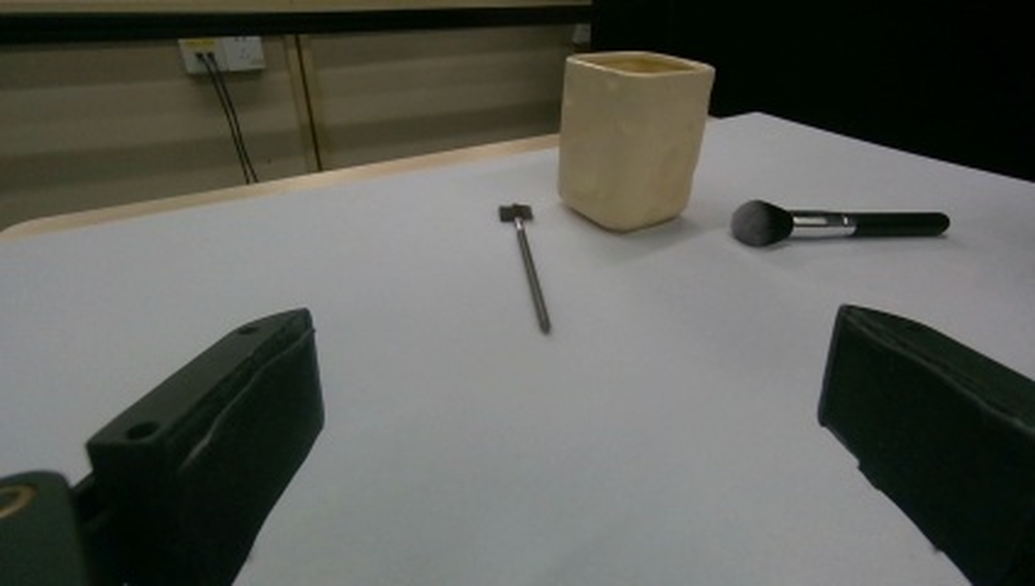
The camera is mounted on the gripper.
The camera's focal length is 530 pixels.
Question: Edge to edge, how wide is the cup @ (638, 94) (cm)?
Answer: approximately 9.6 centimeters

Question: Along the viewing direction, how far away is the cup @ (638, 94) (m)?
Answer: approximately 0.321 meters

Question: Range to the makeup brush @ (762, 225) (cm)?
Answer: approximately 36.0 centimeters

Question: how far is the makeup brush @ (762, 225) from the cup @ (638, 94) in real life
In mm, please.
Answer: approximately 126 millimeters

